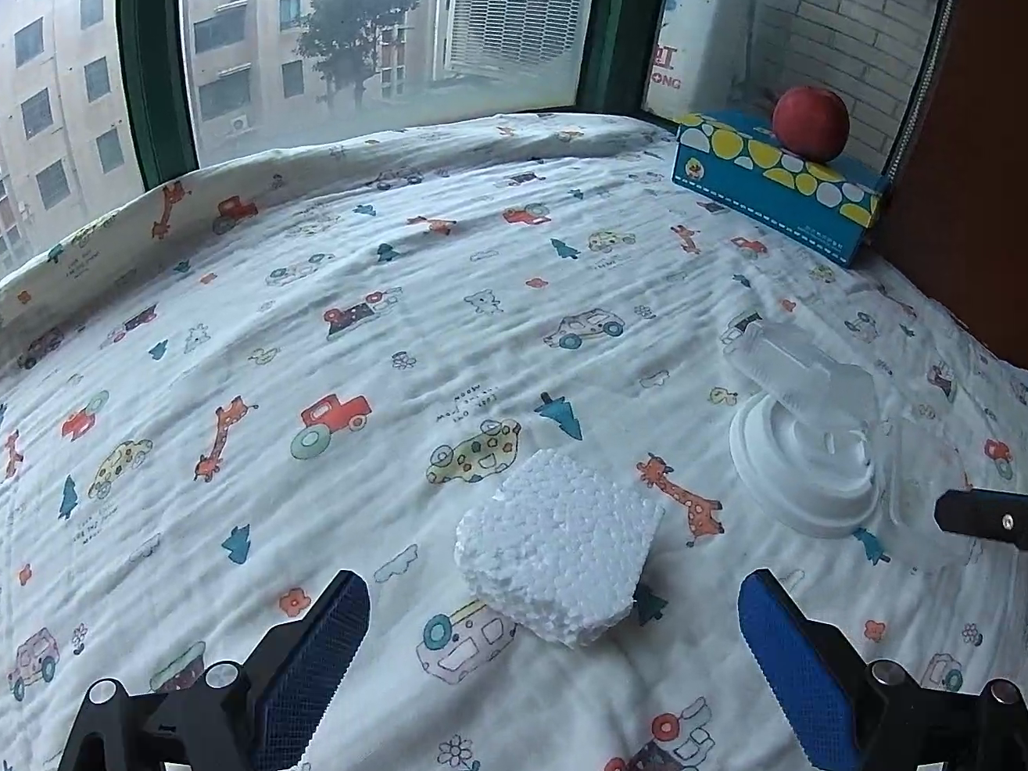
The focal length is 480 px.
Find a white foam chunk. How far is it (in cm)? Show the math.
Position in the image: (562, 557)
Edge pixels: (472, 507), (638, 582)
Size in pixels = √((638 - 472)² + (582 - 507)²) = 182 px
Physical size ≈ 6.4 cm
Distance from the camera = focal length · physical size / size in pixels = 480 · 6.4 / 182 = 16.9 cm
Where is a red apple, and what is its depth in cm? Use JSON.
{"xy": [808, 123], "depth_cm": 34.0}
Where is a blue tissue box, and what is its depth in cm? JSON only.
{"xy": [777, 185], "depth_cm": 39.2}
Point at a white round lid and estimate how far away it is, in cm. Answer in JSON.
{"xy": [808, 463], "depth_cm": 21.5}
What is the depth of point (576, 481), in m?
0.18
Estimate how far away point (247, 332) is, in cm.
25.1
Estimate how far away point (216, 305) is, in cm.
27.1
